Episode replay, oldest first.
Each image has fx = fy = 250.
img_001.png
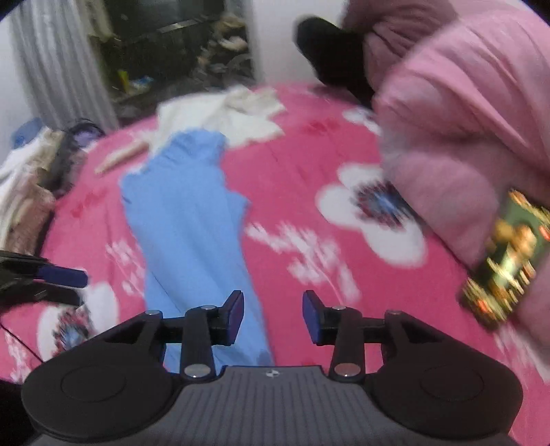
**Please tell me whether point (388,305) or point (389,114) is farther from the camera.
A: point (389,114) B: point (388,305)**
A

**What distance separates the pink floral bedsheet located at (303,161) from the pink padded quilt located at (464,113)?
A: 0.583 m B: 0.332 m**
B

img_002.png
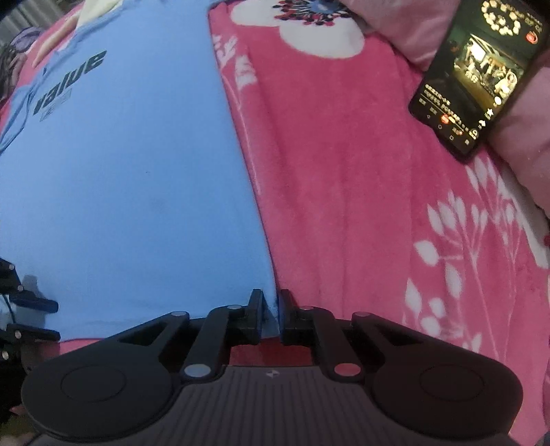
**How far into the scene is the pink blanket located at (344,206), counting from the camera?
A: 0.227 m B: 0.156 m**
B

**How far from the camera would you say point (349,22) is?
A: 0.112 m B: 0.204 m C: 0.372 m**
B

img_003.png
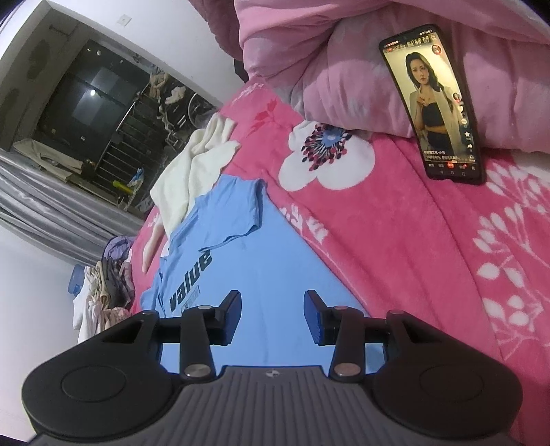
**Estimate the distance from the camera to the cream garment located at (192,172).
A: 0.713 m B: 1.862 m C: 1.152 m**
A

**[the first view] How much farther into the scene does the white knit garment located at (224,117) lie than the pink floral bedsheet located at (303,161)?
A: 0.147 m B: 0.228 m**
A

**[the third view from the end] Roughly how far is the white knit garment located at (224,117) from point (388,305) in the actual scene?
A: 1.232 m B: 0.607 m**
B

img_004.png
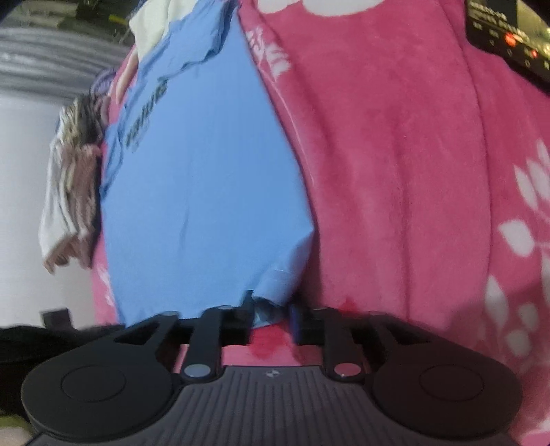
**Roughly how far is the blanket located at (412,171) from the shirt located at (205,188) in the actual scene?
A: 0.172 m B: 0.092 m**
A

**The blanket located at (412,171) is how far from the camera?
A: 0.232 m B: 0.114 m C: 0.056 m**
B

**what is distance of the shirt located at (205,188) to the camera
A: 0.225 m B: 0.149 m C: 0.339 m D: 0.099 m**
A

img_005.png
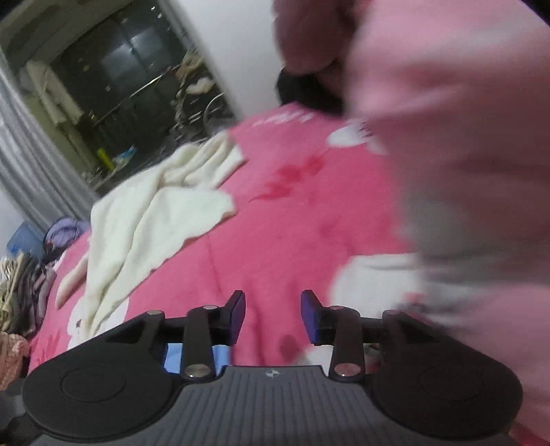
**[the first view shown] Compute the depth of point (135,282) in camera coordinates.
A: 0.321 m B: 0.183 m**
A

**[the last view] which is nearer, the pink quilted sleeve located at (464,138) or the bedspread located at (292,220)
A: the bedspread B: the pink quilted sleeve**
B

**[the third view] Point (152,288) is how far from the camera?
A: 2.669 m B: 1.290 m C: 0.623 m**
C

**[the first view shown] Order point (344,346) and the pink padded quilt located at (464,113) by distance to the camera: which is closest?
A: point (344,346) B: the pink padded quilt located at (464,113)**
A

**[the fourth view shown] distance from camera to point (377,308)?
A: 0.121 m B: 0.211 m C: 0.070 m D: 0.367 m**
A

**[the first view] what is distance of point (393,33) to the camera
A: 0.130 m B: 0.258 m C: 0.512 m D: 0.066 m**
C

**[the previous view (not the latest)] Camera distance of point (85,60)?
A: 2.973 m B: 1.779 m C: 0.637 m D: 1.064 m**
D

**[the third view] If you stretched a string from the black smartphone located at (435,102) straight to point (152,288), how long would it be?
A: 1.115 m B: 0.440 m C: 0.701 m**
C

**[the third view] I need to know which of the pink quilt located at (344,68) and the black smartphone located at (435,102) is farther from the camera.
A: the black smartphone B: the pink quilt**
B

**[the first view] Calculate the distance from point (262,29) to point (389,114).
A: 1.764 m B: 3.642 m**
A

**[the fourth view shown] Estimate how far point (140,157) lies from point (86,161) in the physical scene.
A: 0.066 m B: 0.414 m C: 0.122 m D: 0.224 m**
B

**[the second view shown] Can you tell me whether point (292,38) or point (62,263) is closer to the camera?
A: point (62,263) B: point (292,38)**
A

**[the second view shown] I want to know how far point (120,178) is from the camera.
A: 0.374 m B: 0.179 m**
B

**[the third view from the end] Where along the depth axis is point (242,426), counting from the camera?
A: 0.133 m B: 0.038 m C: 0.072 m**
B

